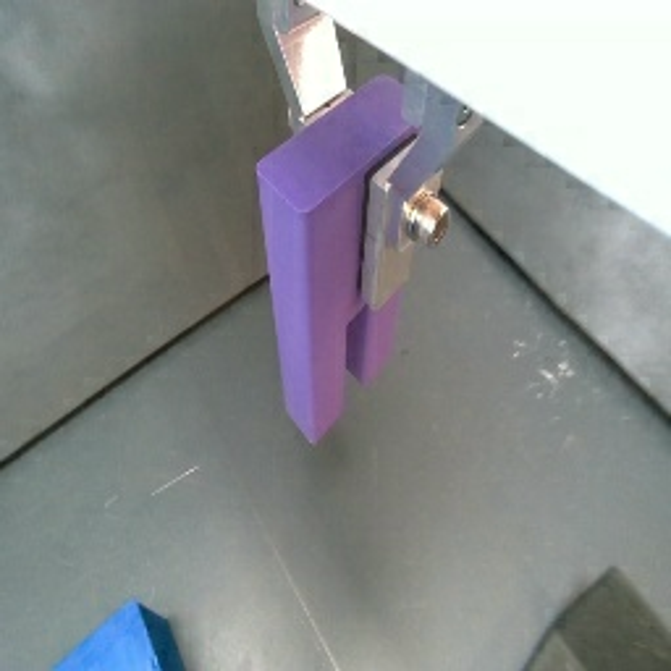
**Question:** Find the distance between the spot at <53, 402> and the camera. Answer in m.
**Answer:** 0.255m

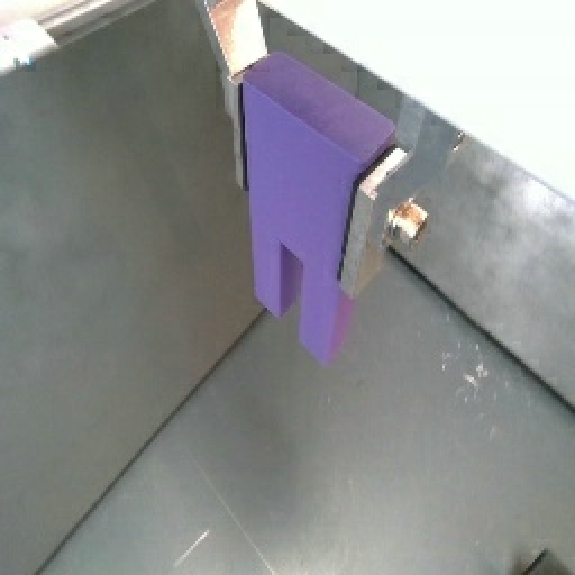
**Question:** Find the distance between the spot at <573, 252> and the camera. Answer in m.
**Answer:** 0.306m

